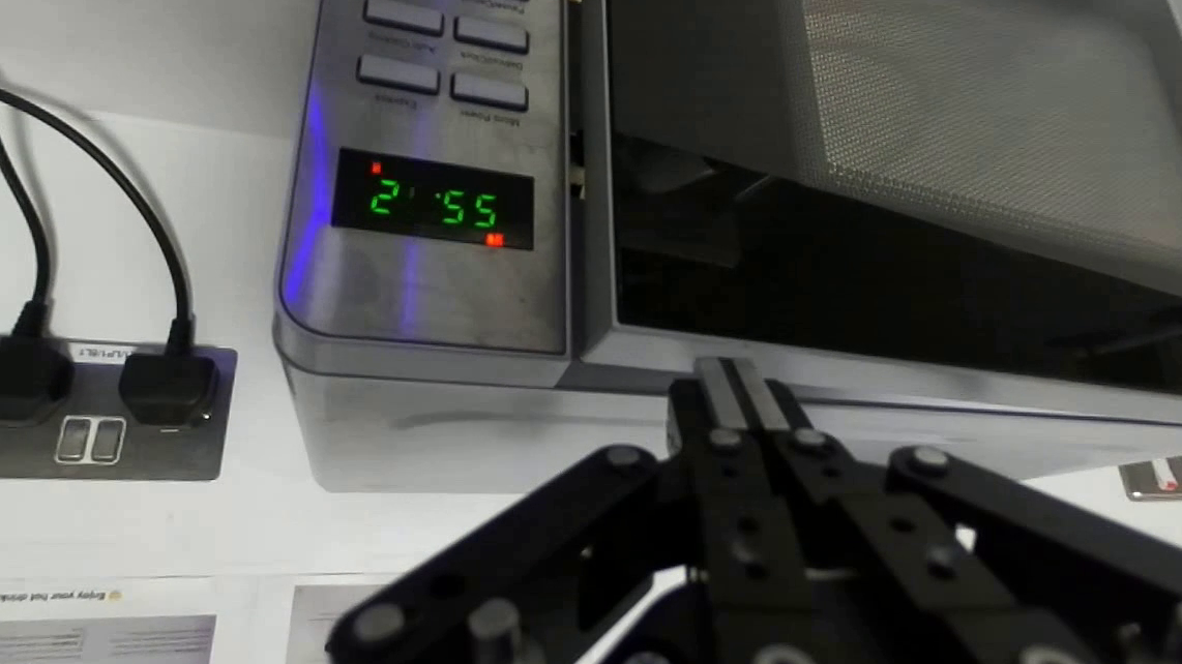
The range from the camera to the microwave is 233mm.
From the lens, the display @ (401, 197) is about 196mm away.
